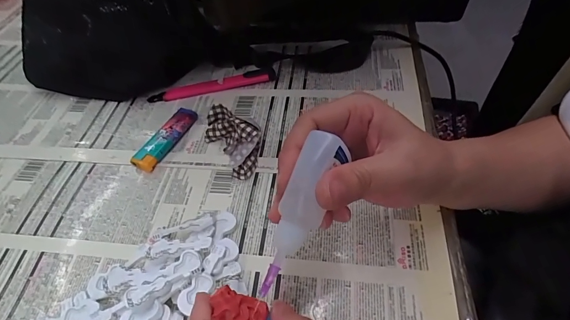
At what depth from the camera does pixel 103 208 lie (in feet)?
0.953

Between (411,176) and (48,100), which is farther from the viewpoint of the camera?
(48,100)

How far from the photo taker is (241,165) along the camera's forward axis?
0.297 m

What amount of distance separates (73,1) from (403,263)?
0.415m

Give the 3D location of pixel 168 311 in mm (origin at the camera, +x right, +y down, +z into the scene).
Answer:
(-76, 100, 224)

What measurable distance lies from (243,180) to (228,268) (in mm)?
78

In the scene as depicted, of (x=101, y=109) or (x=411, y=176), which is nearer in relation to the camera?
(x=411, y=176)

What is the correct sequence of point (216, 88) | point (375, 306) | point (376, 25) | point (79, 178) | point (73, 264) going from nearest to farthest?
1. point (375, 306)
2. point (73, 264)
3. point (79, 178)
4. point (216, 88)
5. point (376, 25)

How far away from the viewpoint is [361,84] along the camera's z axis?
366 mm

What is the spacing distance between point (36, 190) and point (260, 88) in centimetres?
23.4

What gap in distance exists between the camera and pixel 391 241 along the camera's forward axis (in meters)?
0.253

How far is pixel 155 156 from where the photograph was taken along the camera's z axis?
1.024 feet

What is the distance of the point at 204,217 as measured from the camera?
263mm

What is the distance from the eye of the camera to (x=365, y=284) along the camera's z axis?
23.7cm

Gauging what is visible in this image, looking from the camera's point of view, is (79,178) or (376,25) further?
(376,25)

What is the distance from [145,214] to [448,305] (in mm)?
237

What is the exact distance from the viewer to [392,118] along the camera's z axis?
199 millimetres

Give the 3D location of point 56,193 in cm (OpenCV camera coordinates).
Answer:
(-20.4, 3.0, 30.5)

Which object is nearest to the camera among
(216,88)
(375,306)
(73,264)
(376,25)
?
(375,306)

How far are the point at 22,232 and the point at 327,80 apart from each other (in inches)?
12.47

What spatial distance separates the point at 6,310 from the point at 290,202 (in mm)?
233

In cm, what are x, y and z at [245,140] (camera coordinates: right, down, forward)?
(-3.4, -1.7, 29.6)

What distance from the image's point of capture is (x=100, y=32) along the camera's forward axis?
0.375 m
